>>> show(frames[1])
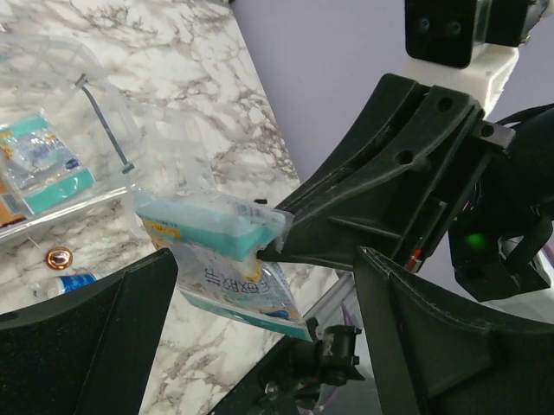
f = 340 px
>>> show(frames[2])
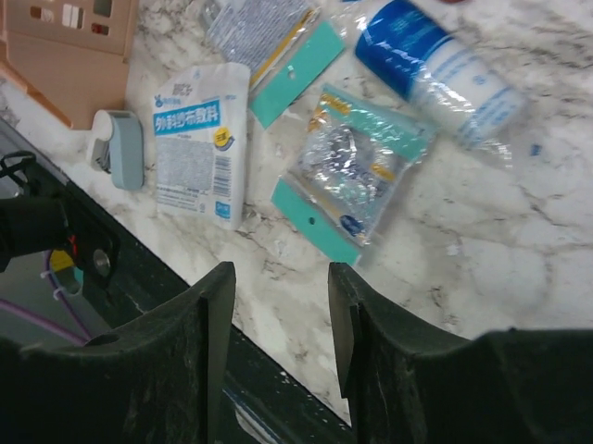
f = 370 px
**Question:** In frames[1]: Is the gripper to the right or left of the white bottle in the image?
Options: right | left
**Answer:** right

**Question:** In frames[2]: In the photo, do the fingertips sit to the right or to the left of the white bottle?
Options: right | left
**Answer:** left

